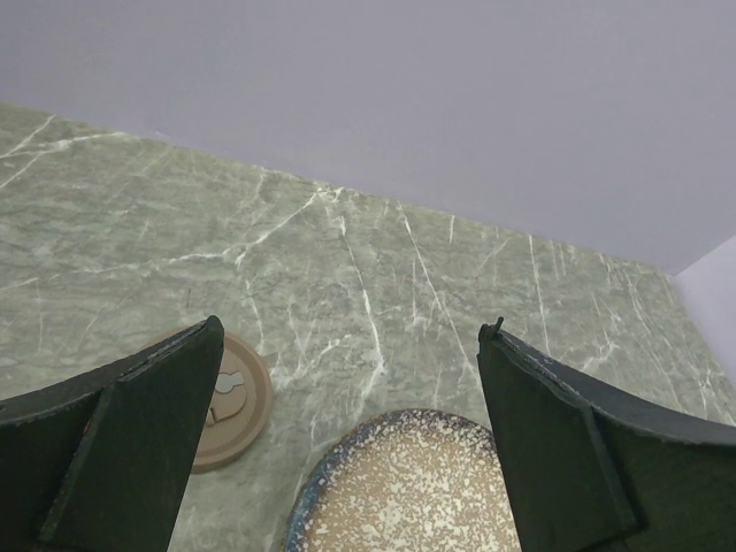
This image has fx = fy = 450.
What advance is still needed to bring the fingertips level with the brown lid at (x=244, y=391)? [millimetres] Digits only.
81
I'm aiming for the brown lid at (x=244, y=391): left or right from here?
left
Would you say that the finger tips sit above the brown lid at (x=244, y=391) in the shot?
yes
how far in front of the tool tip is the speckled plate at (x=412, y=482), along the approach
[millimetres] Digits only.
31
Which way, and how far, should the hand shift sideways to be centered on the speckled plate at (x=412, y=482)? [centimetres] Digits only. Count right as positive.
4.5
